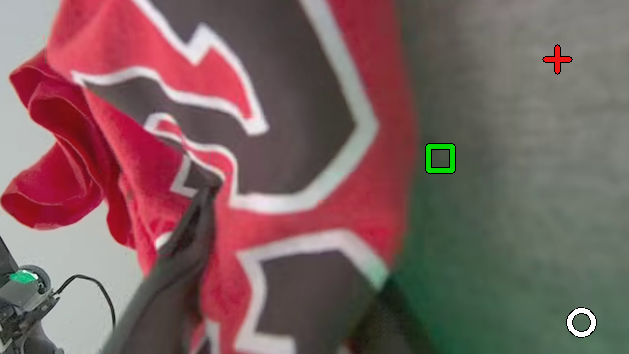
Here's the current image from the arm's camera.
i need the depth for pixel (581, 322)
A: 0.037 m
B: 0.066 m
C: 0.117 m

B: 0.066 m

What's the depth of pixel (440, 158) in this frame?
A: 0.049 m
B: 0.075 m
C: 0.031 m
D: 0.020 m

B: 0.075 m

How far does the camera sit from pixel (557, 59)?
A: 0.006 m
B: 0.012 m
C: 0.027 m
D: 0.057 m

D: 0.057 m

